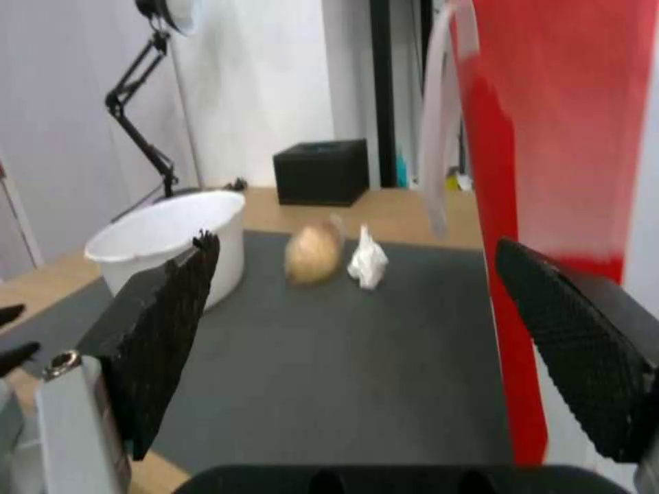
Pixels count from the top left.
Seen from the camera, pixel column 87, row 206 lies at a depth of 115.3 centimetres.
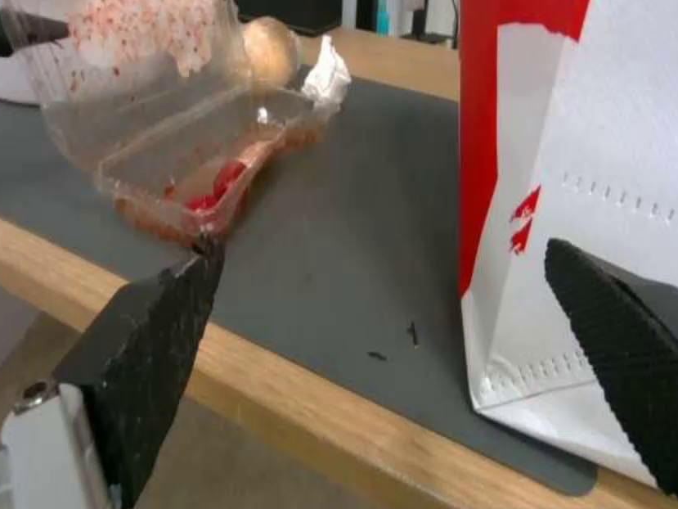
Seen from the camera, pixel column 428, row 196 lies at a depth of 34.8 centimetres.
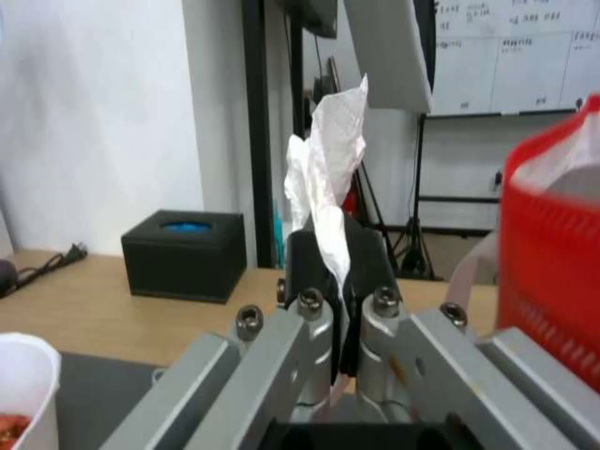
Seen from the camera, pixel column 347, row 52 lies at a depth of 245.6 centimetres.
